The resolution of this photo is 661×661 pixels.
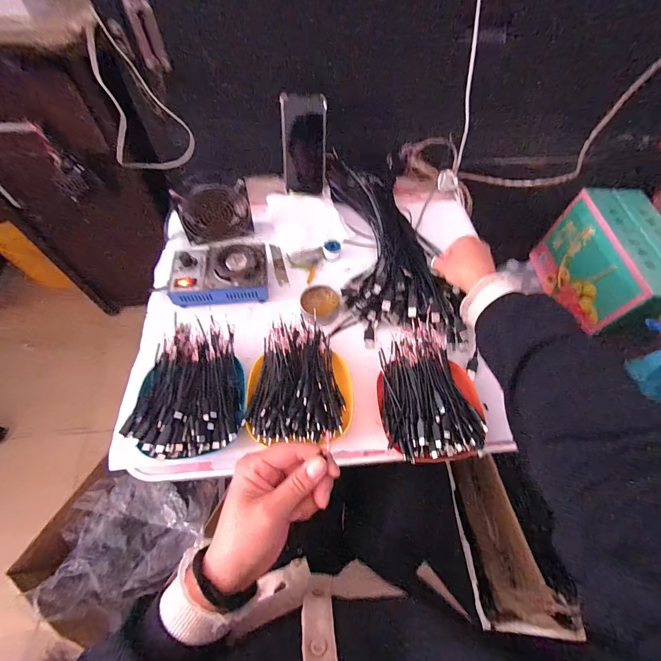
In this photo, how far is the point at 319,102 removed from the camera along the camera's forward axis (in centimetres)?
56.8

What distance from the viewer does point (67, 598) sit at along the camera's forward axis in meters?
0.558

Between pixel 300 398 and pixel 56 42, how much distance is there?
24.51 inches

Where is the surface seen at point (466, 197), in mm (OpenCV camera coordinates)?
(296, -289, 709)

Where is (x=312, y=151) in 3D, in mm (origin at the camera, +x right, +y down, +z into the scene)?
(-35, -337, 612)

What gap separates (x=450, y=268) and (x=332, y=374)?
0.725 feet

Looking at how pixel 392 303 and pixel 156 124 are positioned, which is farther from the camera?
pixel 156 124

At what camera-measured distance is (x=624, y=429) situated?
0.244 meters

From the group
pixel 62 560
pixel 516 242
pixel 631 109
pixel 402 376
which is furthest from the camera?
pixel 516 242

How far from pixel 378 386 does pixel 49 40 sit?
682 mm

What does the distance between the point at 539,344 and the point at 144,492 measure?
0.700 meters

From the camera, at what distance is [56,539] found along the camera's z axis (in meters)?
0.592

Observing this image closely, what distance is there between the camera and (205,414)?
39.1 centimetres

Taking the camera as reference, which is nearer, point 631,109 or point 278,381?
point 278,381

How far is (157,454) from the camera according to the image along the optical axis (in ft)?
1.224

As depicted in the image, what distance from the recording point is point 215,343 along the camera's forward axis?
0.451m

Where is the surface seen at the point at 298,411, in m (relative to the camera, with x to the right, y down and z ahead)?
(-0.039, 0.100, 0.398)

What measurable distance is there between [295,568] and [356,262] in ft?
1.532

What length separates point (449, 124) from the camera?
64.5cm

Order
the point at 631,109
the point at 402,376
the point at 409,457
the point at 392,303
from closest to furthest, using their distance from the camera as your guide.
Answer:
the point at 409,457, the point at 402,376, the point at 392,303, the point at 631,109

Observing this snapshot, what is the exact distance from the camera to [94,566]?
58.7 cm

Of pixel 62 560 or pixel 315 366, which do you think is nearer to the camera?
pixel 315 366

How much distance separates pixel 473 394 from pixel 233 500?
0.325m
